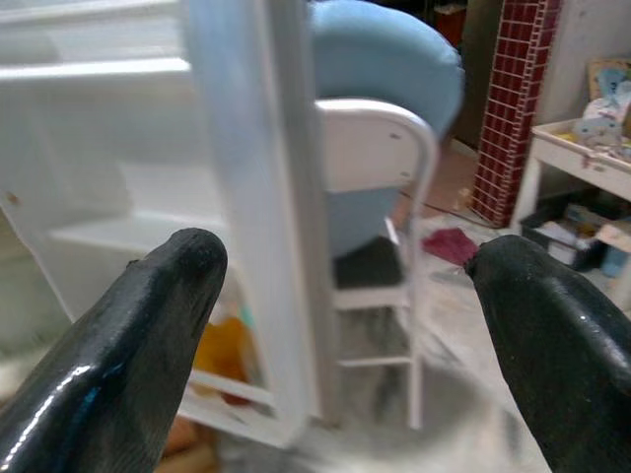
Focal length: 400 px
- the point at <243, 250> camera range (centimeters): 40.1
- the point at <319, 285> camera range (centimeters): 50.5
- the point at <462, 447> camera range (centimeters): 83.8
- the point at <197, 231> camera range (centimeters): 10.0
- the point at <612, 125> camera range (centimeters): 115.0
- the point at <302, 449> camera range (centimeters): 87.0
